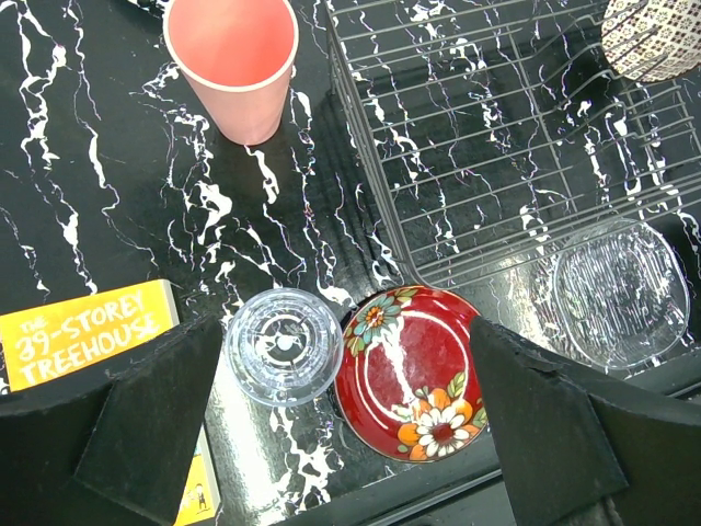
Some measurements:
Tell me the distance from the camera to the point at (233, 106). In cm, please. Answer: 30.7
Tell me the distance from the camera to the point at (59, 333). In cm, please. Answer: 33.9
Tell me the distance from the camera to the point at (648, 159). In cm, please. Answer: 47.0
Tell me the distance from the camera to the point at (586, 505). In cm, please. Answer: 7.8
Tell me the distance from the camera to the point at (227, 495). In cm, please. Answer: 36.8
